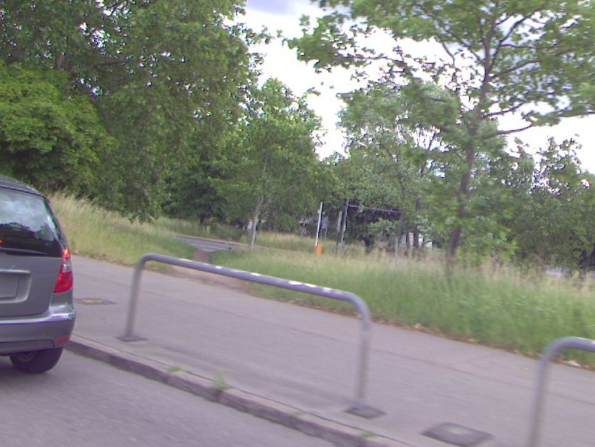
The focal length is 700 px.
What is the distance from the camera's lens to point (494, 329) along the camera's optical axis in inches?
361

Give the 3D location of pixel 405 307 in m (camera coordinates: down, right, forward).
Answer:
(1.22, 1.66, 10.48)

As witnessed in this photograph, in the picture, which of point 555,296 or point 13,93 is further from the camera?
point 13,93

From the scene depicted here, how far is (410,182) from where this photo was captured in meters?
60.2

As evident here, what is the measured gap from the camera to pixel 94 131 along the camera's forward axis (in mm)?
20206

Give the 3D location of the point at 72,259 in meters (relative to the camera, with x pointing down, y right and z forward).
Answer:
(0.25, -1.58, 5.42)

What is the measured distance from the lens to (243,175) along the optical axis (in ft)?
155

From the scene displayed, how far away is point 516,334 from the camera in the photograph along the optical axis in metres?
8.93

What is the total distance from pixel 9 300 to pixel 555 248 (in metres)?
49.1

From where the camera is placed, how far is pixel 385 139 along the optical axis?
4847cm

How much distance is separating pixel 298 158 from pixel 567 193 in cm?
1957

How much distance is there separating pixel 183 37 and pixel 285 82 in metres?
27.5

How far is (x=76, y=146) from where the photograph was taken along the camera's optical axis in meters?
19.5

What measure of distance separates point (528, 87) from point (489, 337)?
5514 millimetres

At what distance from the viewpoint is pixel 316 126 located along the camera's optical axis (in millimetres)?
45096

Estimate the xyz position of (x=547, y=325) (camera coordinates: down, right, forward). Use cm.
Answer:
(132, 334, 892)

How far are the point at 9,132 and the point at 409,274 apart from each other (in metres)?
10.3

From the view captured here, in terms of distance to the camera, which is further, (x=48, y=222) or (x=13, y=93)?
(x=13, y=93)

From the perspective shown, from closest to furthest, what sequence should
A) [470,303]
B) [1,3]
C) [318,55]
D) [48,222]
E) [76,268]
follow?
[76,268] < [48,222] < [470,303] < [318,55] < [1,3]

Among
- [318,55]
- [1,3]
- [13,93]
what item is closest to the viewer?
[318,55]

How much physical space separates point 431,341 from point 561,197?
151 ft

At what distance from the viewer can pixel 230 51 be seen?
2054 centimetres

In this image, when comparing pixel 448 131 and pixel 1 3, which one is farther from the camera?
pixel 1 3
